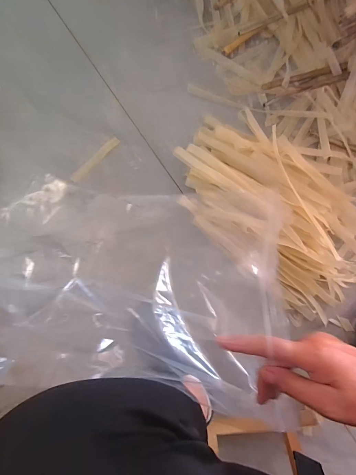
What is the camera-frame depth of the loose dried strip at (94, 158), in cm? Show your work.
Edges: (72, 181), (117, 138)
Real size parallel to the image plane: about 13.4 cm
Apparent size = sqrt((117 - 72)^2 + (181 - 138)^2) = 62 px
Focal length: about 270 px
Distance = focal length * real size / apparent size = 270 * 13.4 / 62 = 58.4 cm
